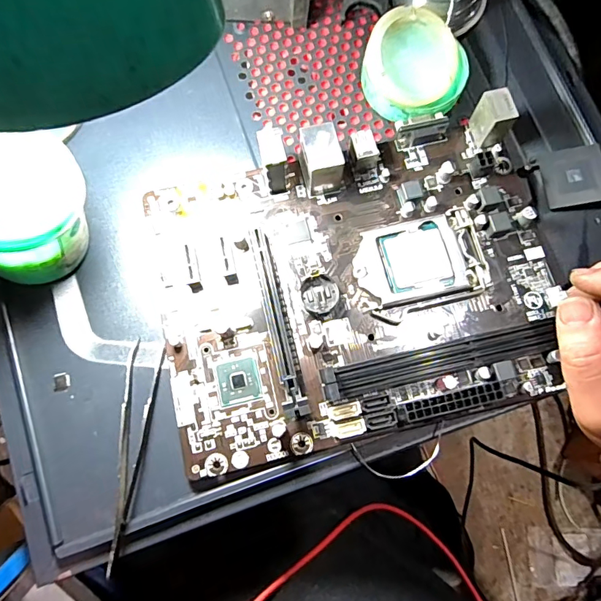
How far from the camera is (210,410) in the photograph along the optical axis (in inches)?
9.45

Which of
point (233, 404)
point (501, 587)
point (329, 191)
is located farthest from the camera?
point (501, 587)

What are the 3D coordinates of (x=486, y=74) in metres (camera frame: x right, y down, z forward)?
(0.121, -0.147, 0.292)

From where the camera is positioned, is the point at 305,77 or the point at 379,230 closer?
the point at 379,230

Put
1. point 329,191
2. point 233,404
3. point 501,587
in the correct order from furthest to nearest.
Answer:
1. point 501,587
2. point 329,191
3. point 233,404

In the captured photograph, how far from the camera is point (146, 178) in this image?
0.275 metres

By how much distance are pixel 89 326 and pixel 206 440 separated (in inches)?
3.76

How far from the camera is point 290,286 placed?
0.257m

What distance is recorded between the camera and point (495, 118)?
25.5cm

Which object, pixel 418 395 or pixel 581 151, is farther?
pixel 581 151

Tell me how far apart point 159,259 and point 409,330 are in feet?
0.493

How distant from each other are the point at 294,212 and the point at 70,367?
15.5cm

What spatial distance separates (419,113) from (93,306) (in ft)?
0.743

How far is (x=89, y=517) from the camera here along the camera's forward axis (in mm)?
231

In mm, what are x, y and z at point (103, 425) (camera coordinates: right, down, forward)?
(-106, 68, 242)

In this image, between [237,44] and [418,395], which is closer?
[418,395]

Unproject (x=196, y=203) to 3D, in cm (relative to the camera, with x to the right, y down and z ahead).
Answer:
(-6.3, -5.8, 27.0)

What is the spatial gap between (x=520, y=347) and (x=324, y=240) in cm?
12.4

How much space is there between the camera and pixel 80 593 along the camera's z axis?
24.7 cm

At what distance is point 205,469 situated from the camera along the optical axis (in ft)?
0.761

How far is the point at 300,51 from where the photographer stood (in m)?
0.298

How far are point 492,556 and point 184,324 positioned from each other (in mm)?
605

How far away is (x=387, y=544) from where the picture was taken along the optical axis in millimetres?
336
